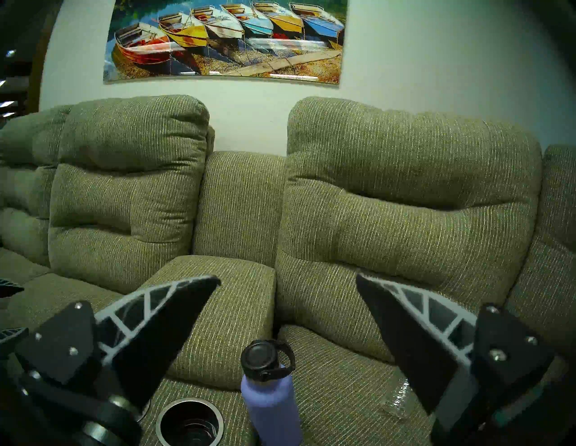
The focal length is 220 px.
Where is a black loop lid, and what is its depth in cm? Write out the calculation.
Pixel: (259, 360)
Edges: (264, 340), (271, 380)
Size in pixels = √((271 - 264)² + (380 - 340)²) = 41 px
Physical size ≈ 4.9 cm
Distance = focal length × physical size / size in pixels = 220 × 4.9 / 41 = 26.3 cm
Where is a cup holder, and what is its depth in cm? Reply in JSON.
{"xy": [190, 422], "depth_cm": 30.9}
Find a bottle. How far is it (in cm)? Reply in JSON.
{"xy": [266, 387], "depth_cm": 25.2}
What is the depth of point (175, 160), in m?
0.645
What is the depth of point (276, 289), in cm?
63.6
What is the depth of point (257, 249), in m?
0.731
